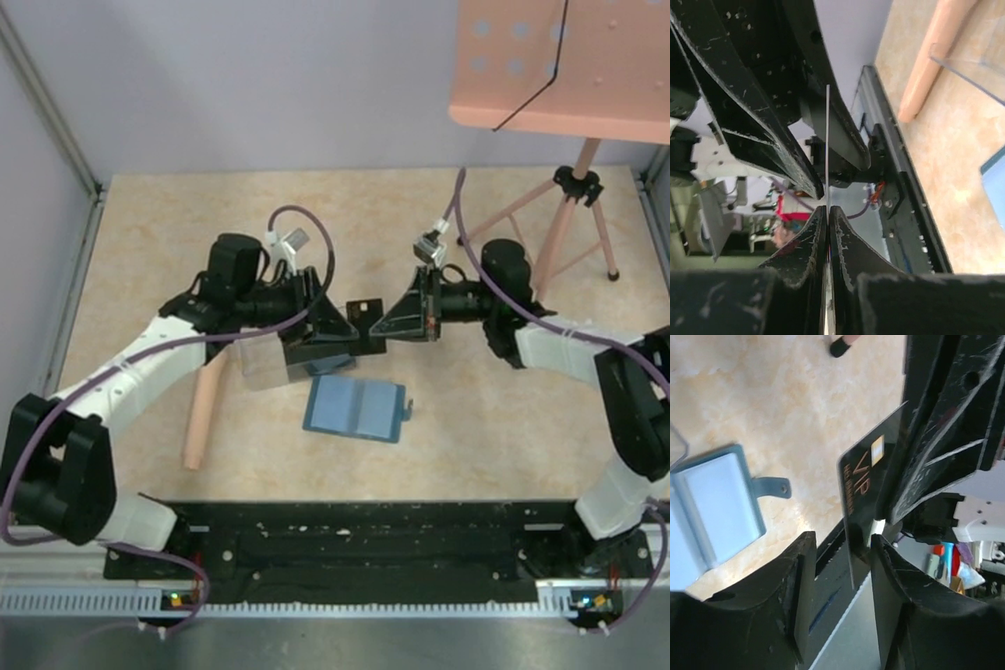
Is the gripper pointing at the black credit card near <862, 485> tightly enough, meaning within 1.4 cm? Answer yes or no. no
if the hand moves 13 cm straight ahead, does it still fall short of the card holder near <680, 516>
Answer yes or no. no
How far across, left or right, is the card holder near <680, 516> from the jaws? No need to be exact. Approximately 14 cm to the left.
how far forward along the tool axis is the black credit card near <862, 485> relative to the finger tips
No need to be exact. About 1 cm, forward only.
